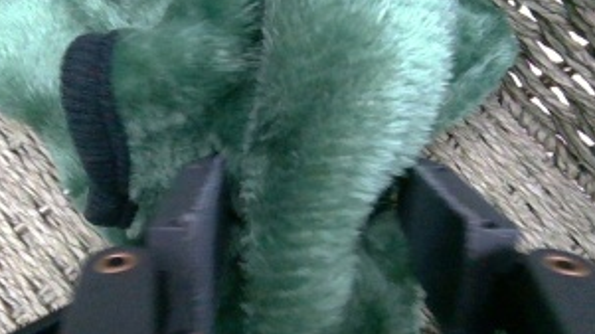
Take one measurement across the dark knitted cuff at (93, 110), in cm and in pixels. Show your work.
Real size ≈ 5.1 cm
Endpoints: (85, 36), (107, 227)
Apparent size = √((107 - 85)² + (227 - 36)²) = 192 px
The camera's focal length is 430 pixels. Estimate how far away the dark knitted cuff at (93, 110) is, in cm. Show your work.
Depth = focal length · real size / apparent size = 430 · 5.1 / 192 = 11.4 cm
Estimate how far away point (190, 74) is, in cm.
9.8
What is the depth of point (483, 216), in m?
0.075
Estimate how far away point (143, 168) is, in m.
0.111
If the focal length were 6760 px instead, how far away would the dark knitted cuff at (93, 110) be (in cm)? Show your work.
Depth = focal length · real size / apparent size = 6760 · 5.1 / 192 = 179.6 cm
